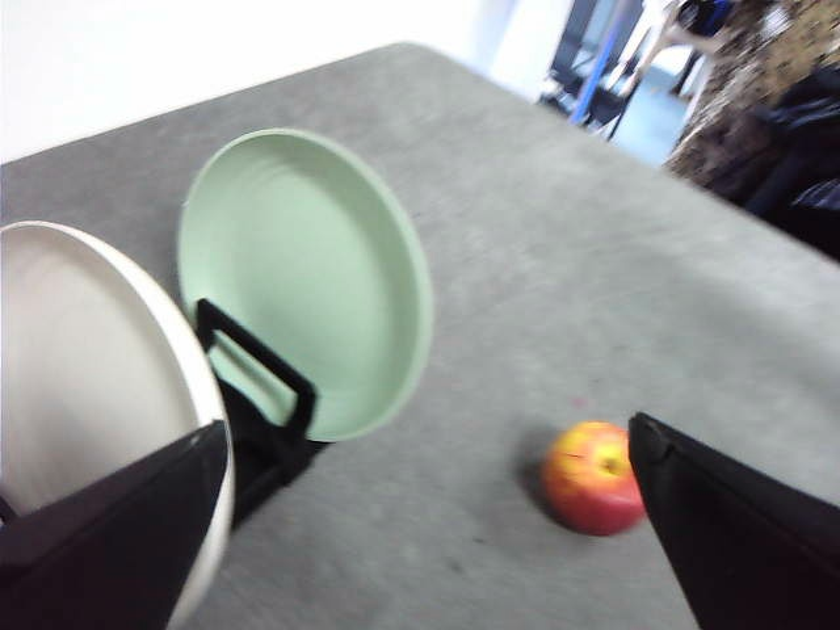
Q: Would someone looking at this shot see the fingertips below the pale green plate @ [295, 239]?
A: yes
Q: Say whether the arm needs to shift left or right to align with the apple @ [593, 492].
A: right
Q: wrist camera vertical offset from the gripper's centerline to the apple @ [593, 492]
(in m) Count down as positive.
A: 0.172
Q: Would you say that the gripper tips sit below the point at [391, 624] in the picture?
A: no
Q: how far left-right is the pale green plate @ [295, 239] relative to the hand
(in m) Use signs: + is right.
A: -0.090
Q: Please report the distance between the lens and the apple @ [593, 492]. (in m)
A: 0.387
